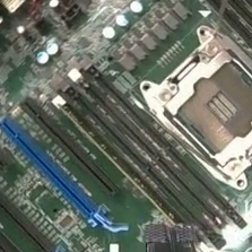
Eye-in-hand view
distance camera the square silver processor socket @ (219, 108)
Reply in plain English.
The square silver processor socket @ (219, 108) lies at roughly 31.0 cm from the camera.
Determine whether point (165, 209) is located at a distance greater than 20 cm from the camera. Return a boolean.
True
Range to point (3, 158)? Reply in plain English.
From the lens, point (3, 158) is about 31.0 cm away.
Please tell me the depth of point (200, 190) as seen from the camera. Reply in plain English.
The camera depth at point (200, 190) is 31.2 cm.
